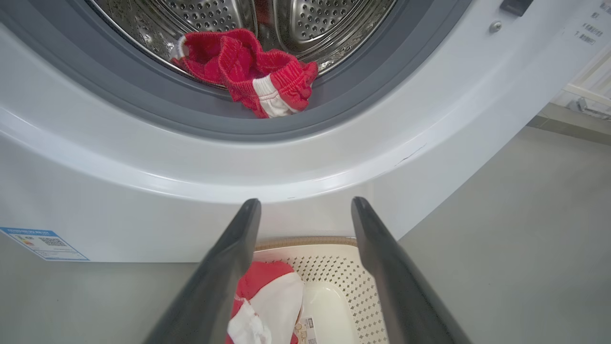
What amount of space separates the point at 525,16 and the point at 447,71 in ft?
0.204

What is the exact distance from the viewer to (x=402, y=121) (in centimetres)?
23.2

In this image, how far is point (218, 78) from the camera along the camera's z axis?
0.226 meters

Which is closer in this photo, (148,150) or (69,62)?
(69,62)

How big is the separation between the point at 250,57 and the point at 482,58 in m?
0.208

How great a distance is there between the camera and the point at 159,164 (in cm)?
23.6

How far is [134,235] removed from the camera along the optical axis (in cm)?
31.5

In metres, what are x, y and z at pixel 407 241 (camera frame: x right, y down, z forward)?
(0.236, 0.173, 0.538)

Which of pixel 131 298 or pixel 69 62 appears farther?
pixel 131 298

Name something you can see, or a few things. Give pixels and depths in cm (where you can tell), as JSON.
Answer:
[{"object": "grey gasket", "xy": [142, 102], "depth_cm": 18.8}, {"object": "perforated steel drum", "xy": [310, 19]}]

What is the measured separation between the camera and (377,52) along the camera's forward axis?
0.198 metres

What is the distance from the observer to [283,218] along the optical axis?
317 millimetres

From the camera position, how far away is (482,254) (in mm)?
570

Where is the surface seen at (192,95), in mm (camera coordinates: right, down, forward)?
(-102, -64, 211)

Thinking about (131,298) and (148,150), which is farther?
(131,298)

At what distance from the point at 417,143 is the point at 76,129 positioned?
12.49 inches

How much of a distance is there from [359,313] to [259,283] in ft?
0.689

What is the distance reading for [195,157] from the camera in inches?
9.40
